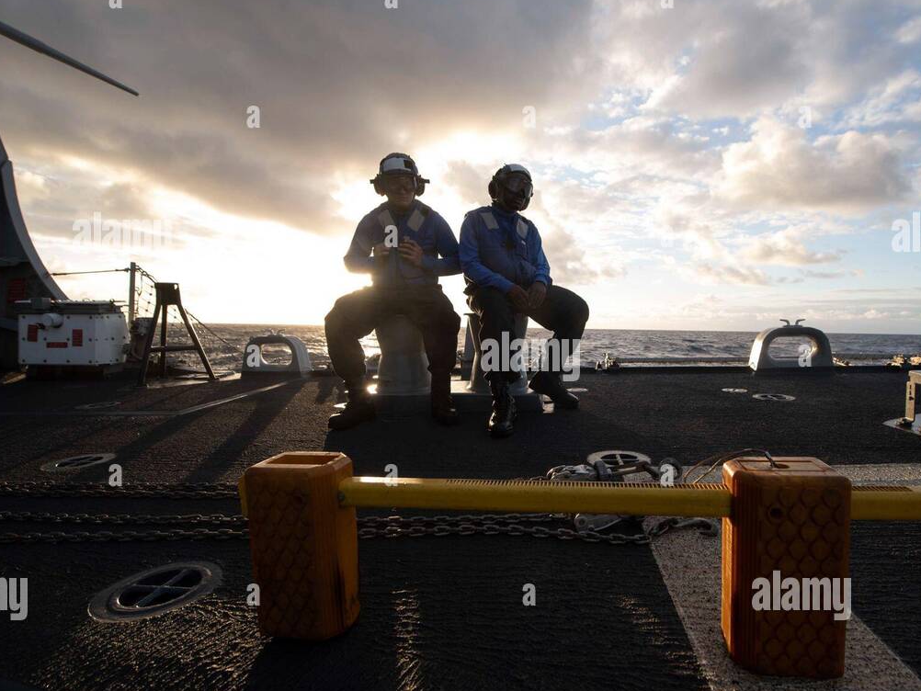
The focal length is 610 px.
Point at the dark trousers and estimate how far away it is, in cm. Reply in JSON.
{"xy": [382, 309], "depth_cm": 309.4}
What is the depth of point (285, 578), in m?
1.252
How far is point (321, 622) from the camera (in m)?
1.247
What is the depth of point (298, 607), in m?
1.255
